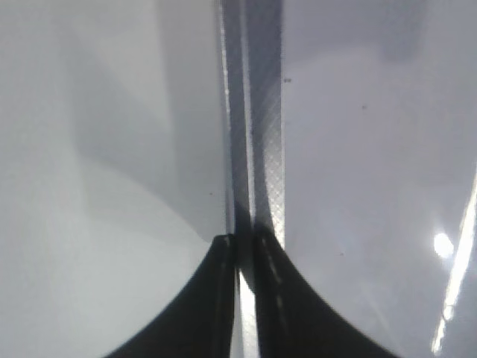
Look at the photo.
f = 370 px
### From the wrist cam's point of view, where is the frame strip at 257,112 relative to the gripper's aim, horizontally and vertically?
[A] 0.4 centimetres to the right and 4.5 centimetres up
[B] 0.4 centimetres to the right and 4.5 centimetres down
[A] 0.4 centimetres to the right and 4.5 centimetres up

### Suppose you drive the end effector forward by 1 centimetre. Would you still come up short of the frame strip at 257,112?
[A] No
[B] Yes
[B] Yes

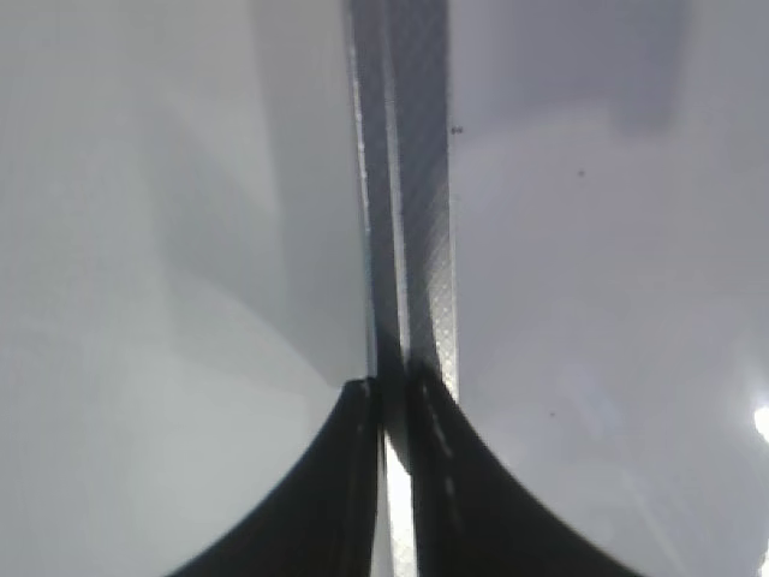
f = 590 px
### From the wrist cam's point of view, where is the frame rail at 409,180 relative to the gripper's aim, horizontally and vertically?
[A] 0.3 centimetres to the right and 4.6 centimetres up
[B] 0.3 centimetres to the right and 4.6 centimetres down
[A] 0.3 centimetres to the right and 4.6 centimetres up

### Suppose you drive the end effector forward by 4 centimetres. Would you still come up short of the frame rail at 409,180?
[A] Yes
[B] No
[B] No

